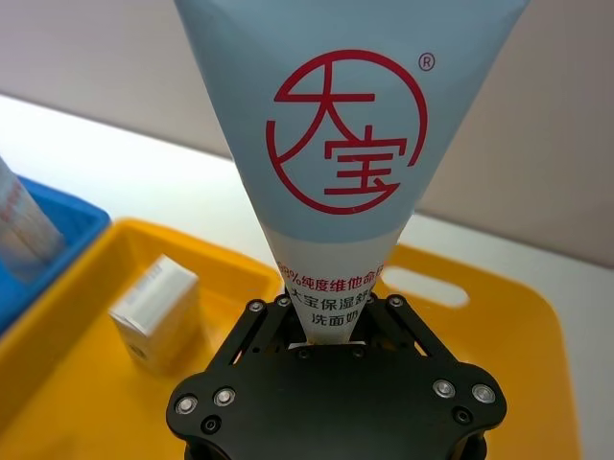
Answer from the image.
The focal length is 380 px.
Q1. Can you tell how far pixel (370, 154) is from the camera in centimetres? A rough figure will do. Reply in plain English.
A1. Approximately 8 cm.

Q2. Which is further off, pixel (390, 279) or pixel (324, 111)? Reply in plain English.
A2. Pixel (390, 279) is further away.

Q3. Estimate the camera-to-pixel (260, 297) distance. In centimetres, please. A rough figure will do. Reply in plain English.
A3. Estimated at 36 cm.

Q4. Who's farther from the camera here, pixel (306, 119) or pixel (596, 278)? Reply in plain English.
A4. It would be pixel (596, 278).

